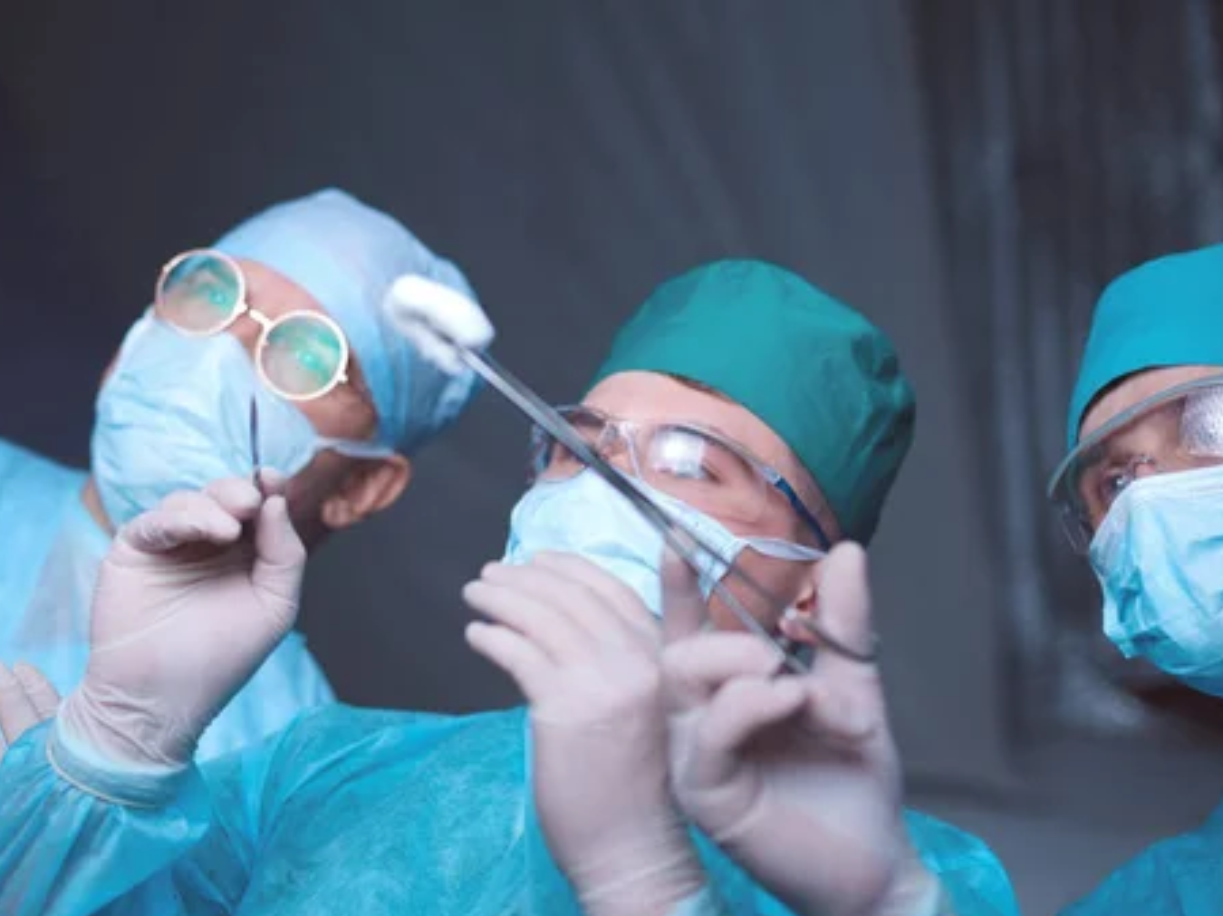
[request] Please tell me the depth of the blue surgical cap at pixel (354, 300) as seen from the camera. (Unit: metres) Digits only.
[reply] 1.523
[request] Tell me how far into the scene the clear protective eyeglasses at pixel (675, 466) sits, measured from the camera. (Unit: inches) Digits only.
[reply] 46.9
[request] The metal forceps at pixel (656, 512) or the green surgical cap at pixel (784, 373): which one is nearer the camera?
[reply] metal forceps
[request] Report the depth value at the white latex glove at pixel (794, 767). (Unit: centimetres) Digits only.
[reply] 96.2
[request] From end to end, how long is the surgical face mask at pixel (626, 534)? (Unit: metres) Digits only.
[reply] 0.154
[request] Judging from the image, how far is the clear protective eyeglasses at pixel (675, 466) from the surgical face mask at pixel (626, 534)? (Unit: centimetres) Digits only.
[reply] 6.6
